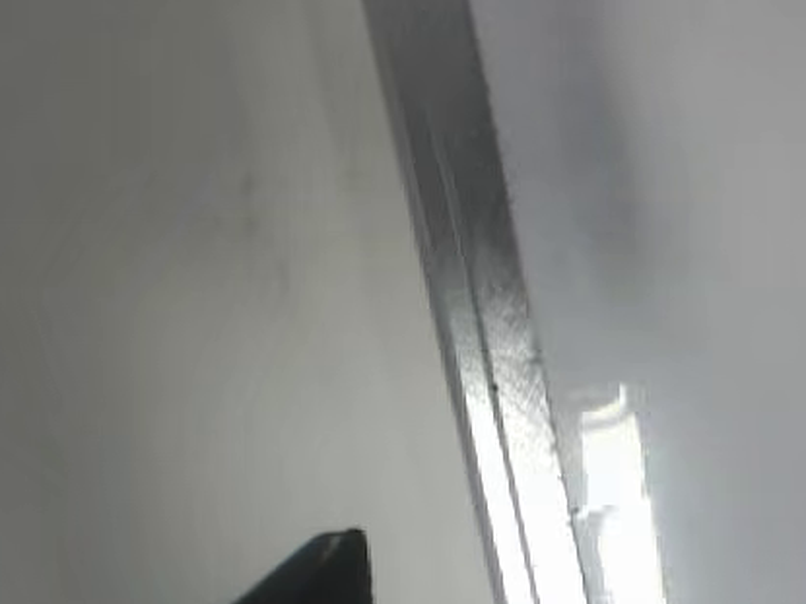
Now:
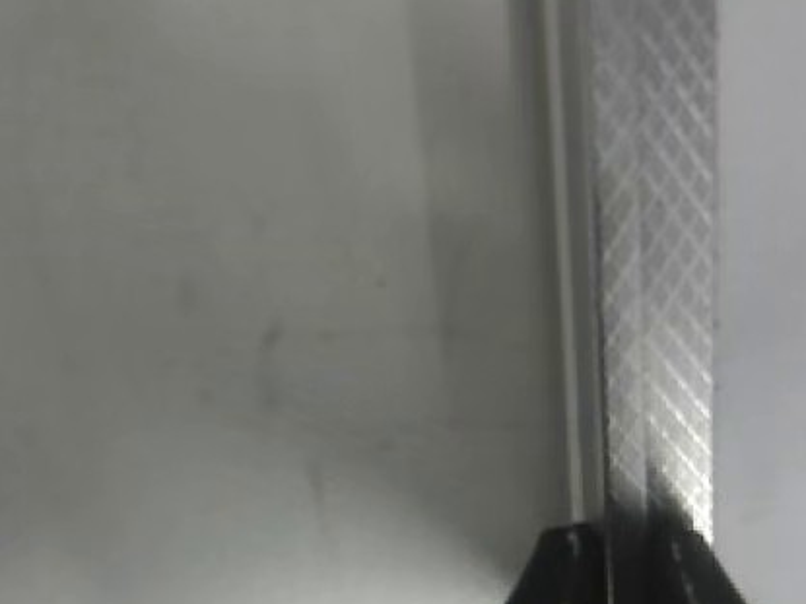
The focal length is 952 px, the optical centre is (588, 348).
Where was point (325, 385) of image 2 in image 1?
[282, 240]
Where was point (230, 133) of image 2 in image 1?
[210, 86]
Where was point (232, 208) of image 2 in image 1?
[215, 131]
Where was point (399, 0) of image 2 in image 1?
out of view
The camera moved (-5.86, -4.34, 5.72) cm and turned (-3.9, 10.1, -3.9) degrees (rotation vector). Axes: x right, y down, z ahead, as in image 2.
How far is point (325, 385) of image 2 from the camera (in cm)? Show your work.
In image 1: (282, 240)
Lens distortion: small
With the camera's turn undone = (282, 240) rotated by (3.9, -10.1, 3.9) degrees = (90, 134)
Disparity in y = 134 - 385 = -251 px
Pixels from centre = 134 - 348 = -214 px
Depth = (focal length * move down - pixels from centre * move ahead) / disparity = (952 * (-4.34) - (-214) * 5.72) / (-251) = (-4131.68 - (-1224.08)) / (-251) = -2907.6 / (-251) = 11.6 cm
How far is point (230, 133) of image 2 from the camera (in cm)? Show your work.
In image 1: (210, 86)
Lens distortion: small
With the camera's turn undone = (210, 86) rotated by (3.9, -10.1, 3.9) degrees = (11, -48)
Disparity in x = 11 - 230 = -219 px
Pixels from centre = 11 - 588 = -577 px
Depth = (focal length * move right - pixels from centre * move ahead) / disparity = (952 * (-5.86) - (-577) * 5.72) / (-219) = (-5578.72 - (-3300.44)) / (-219) = -2278.28 / (-219) = 10.4 cm
